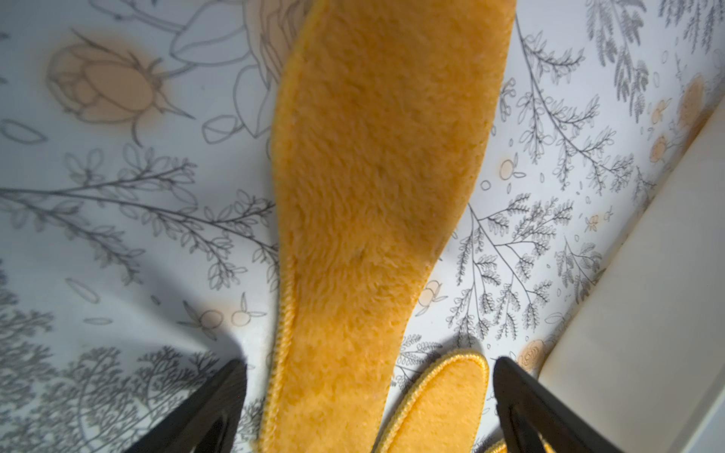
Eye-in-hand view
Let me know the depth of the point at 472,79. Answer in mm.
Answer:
94 millimeters
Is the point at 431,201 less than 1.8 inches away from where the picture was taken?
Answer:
no
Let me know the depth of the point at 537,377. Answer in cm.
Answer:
19.6 centimeters
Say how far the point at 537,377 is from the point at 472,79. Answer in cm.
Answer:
21.1 centimeters
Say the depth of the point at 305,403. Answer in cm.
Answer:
10.0 centimeters
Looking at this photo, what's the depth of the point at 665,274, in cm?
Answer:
15.4 centimeters
